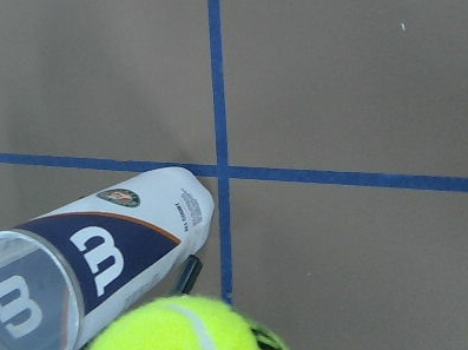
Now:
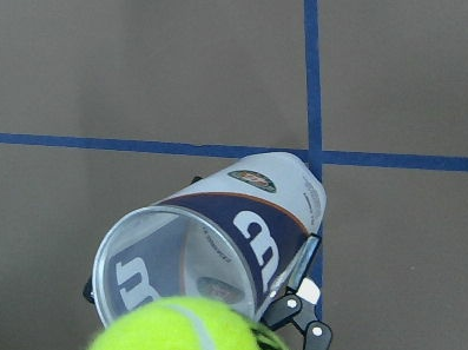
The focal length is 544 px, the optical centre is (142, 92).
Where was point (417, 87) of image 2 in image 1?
[309, 107]
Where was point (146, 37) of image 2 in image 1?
[72, 59]
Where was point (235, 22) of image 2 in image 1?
[149, 46]
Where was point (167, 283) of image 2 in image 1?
[55, 298]
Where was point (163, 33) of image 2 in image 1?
[86, 56]
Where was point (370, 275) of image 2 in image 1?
[272, 281]
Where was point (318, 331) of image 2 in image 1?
hidden
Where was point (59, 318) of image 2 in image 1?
out of view
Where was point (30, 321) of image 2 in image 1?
out of view
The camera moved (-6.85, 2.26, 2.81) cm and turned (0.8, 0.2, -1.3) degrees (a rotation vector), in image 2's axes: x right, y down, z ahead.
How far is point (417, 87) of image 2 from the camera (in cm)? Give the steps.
Same point in image 1: (309, 107)
Lens distortion: small
With the camera's turn undone = (309, 107) rotated by (-0.8, -0.2, 1.3) degrees = (307, 118)
Disparity in x = 307 − 417 = -110 px
Pixels from centre = 307 − 142 = 165 px
Depth = (focal length × move right − pixels from centre × move ahead) ÷ disparity = (544 × (-6.85) − 165 × 2.81) ÷ (-110) = (-3726.4 − 463.65) ÷ (-110) = -4190.05 ÷ (-110) = 38.1 cm
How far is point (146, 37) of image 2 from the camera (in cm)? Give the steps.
Same point in image 1: (72, 59)
Lens distortion: small
With the camera's turn undone = (72, 59) rotated by (-0.8, -0.2, 1.3) degrees = (71, 65)
Disparity in x = 71 − 146 = -75 px
Pixels from centre = 71 − 142 = -71 px
Depth = (focal length × move right − pixels from centre × move ahead) ÷ disparity = (544 × (-6.85) − (-71) × 2.81) ÷ (-75) = (-3726.4 − (-199.51)) ÷ (-75) = -3526.89 ÷ (-75) = 47.0 cm
